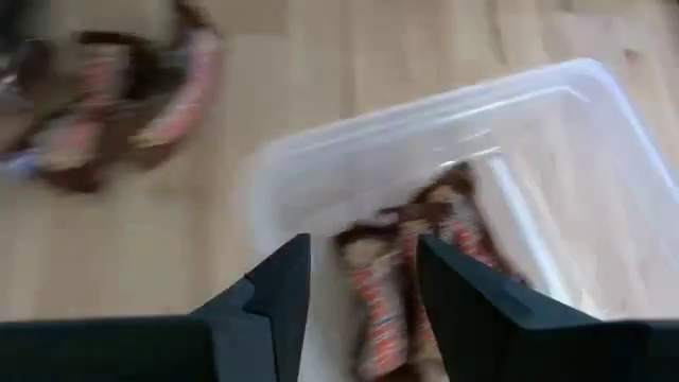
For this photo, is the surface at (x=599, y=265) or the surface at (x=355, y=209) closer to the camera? surface at (x=355, y=209)
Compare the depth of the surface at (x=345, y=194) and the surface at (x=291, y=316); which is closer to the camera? surface at (x=291, y=316)
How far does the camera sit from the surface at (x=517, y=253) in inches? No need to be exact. 9
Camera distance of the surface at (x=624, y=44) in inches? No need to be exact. 13
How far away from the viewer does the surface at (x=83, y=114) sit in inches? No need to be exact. 7
